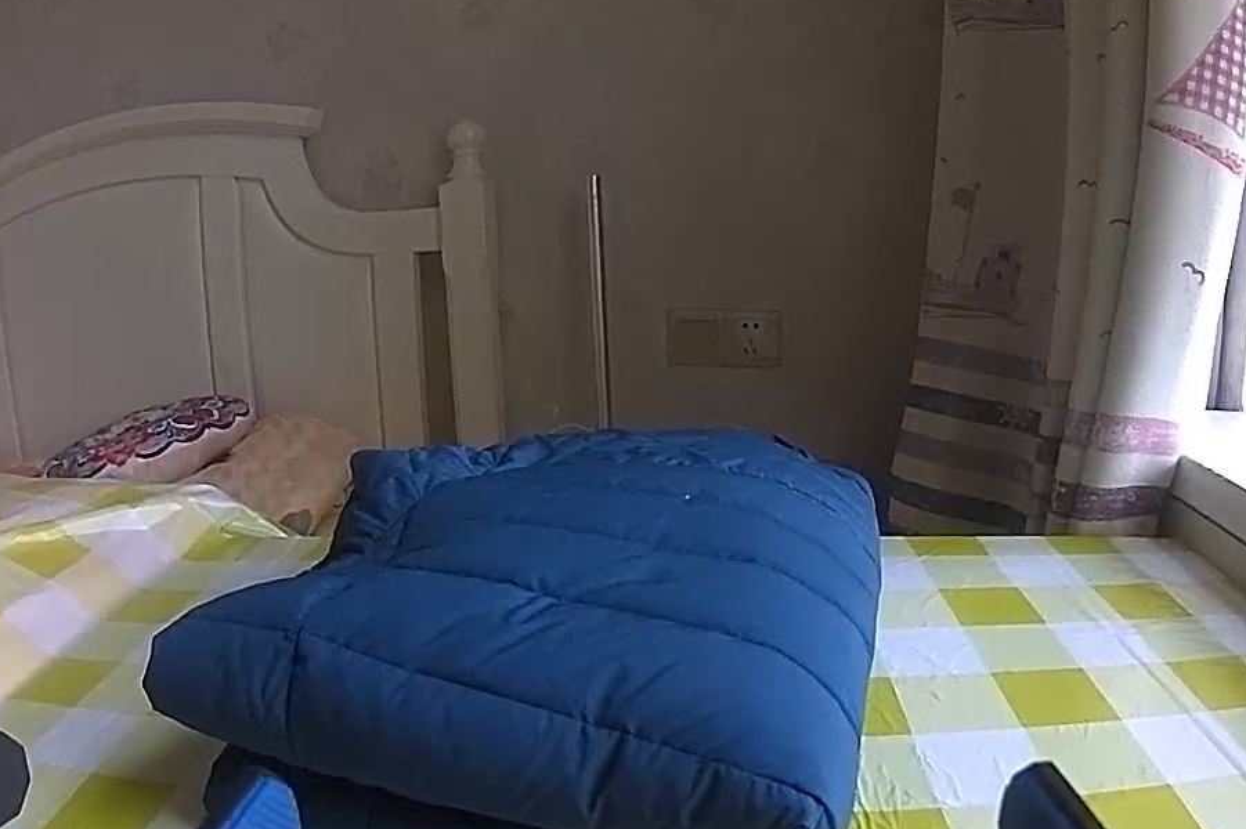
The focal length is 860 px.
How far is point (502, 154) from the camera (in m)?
1.123
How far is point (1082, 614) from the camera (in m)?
0.446
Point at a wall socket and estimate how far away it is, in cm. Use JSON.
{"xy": [703, 340], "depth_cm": 119.5}
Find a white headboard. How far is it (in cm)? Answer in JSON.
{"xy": [150, 253], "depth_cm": 117.7}
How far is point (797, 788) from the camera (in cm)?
21.9
